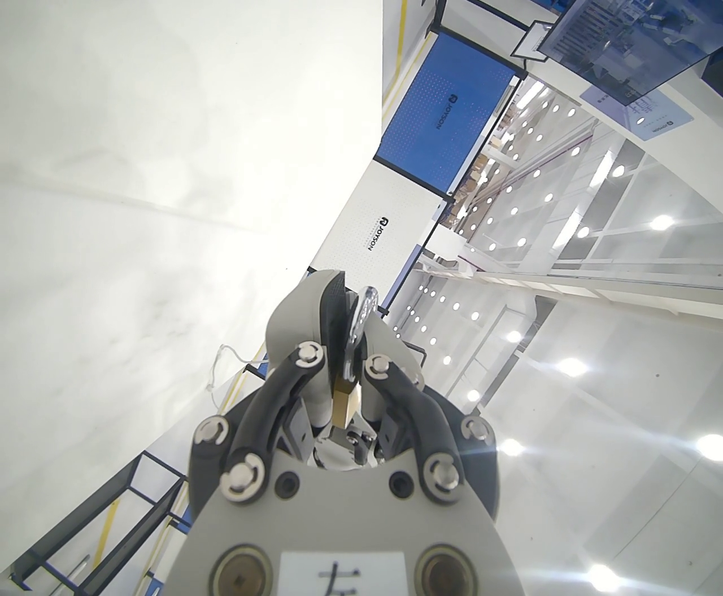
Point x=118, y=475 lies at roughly 161.2 centimetres from the camera.
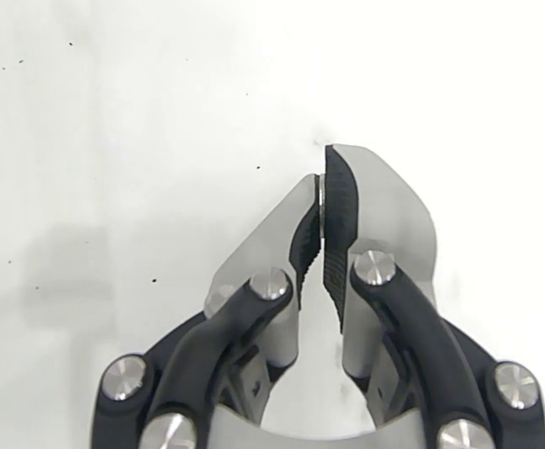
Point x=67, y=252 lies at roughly 16.5 centimetres from the camera.
